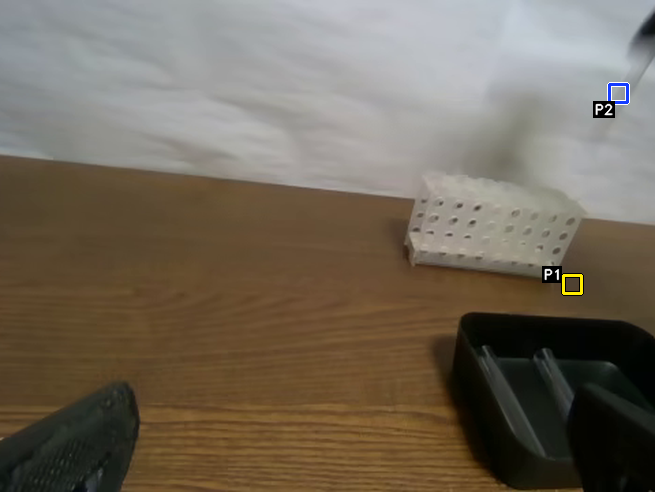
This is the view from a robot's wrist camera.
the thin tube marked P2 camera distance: 604mm
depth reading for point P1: 514mm
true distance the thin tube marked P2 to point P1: 304mm
